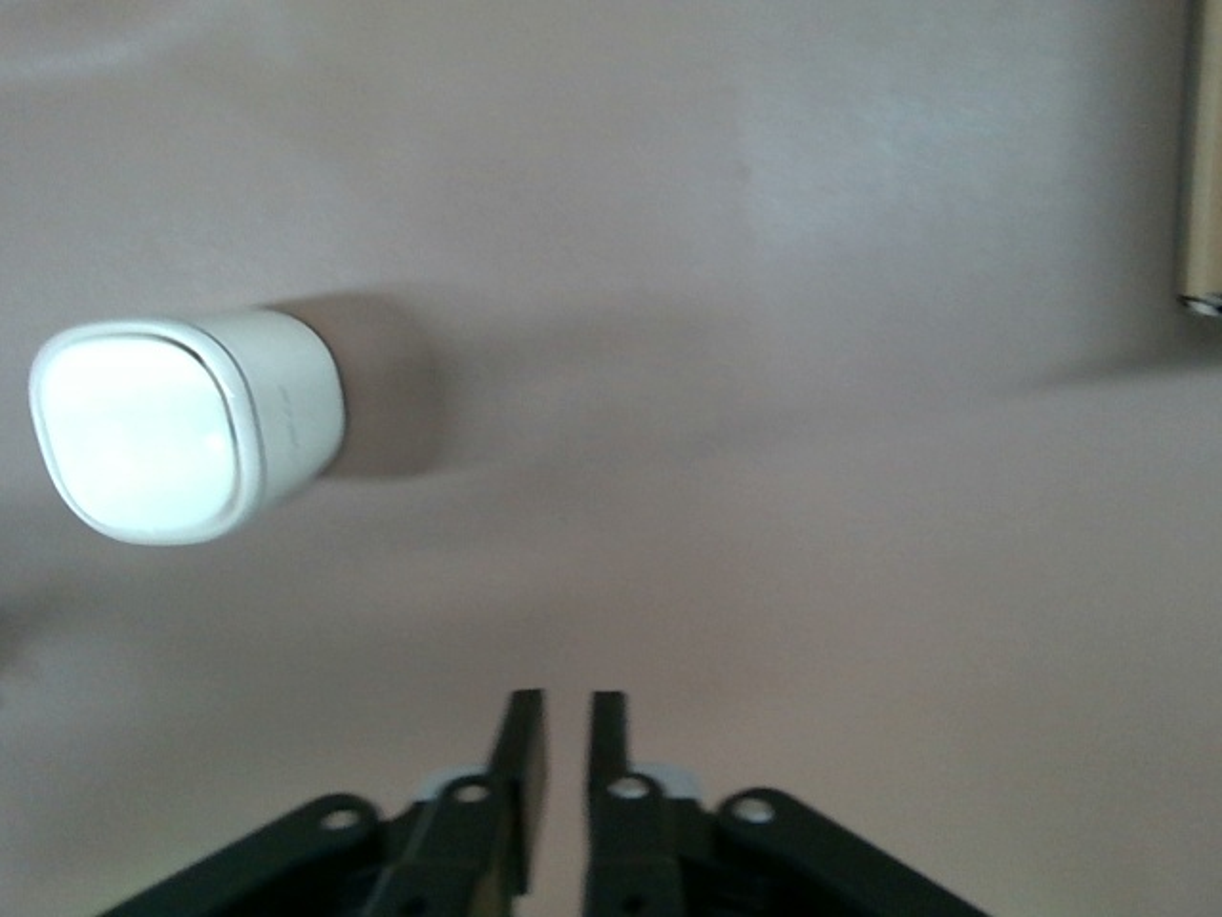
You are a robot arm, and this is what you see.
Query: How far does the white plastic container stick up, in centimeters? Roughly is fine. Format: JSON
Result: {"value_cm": 14}
